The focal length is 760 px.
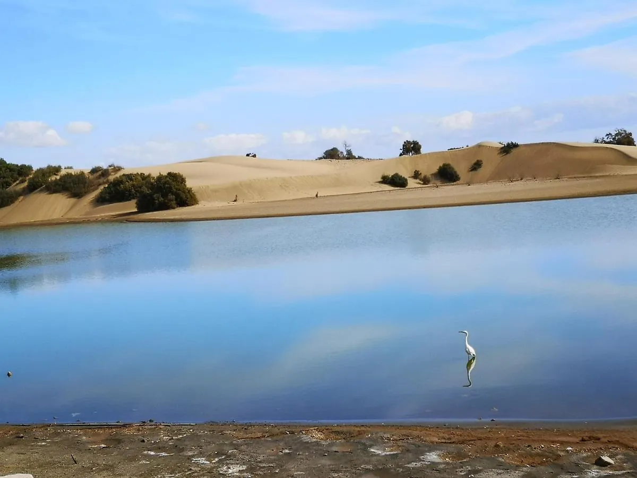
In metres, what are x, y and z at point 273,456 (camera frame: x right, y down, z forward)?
(-0.40, 1.93, 6.77)

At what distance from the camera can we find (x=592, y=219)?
2716cm

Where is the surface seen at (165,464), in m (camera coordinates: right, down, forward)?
(-1.34, 1.98, 6.71)

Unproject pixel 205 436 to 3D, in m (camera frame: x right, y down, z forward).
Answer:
(-1.13, 1.97, 7.62)

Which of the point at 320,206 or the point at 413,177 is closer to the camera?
the point at 320,206

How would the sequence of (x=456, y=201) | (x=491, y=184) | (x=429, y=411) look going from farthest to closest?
(x=491, y=184) > (x=456, y=201) > (x=429, y=411)

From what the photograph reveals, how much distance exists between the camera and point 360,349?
11062 millimetres

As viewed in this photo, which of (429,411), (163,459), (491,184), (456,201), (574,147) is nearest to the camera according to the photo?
(163,459)

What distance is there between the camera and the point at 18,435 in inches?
322

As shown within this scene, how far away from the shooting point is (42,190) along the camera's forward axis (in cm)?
6159

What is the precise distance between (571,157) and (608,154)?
9.64 ft

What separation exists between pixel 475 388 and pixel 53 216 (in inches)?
2079

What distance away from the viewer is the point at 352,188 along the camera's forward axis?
61.1 m

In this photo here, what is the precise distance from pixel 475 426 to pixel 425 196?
38.5 m

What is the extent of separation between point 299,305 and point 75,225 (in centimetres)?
3535

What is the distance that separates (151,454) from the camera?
7051mm

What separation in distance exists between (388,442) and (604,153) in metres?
56.5

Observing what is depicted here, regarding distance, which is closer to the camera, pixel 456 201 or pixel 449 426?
pixel 449 426

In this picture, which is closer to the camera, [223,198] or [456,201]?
[456,201]

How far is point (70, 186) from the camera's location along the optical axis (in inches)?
2383

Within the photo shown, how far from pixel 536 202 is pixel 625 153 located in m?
23.1

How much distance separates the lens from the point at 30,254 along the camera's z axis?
31.1 m

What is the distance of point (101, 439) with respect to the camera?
7801 millimetres
